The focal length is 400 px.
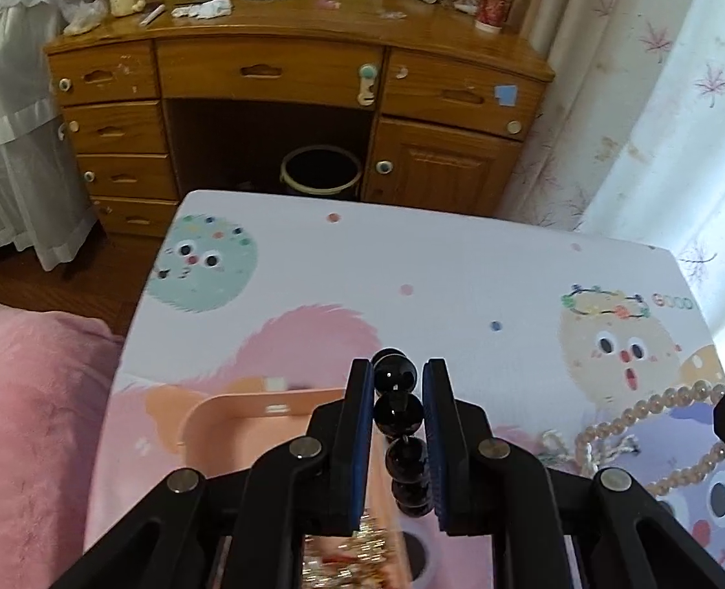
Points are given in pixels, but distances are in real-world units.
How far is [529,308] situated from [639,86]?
39.4 cm

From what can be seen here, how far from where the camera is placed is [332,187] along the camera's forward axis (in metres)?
1.13

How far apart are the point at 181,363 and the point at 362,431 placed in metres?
0.27

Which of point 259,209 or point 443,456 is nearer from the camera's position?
point 443,456

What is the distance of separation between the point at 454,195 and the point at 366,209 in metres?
0.57

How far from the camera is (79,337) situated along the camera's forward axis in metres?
0.47

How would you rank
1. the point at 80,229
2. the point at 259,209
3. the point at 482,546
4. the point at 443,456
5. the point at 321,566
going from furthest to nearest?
the point at 80,229
the point at 259,209
the point at 482,546
the point at 321,566
the point at 443,456

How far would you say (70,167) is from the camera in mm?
922

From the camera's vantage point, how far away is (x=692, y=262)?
42.5cm

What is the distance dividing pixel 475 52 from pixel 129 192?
0.96 meters

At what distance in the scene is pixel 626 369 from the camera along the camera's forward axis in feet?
1.12

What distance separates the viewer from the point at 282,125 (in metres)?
1.14

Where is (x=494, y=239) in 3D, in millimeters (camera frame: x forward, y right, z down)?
(430, 149, -61)

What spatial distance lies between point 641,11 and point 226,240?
27.10 inches

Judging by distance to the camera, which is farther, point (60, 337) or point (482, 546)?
point (60, 337)

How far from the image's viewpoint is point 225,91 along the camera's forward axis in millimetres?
738

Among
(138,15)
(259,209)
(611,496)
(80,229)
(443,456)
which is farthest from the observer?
(80,229)

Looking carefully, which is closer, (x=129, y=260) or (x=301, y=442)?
(x=301, y=442)

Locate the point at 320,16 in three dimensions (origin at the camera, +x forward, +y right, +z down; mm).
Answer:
(676, -98, -571)

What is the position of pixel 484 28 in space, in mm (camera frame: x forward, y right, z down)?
(768, 282, -636)

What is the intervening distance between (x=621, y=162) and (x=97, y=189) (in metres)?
1.27

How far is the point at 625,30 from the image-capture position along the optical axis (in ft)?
1.42

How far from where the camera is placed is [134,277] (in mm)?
1091
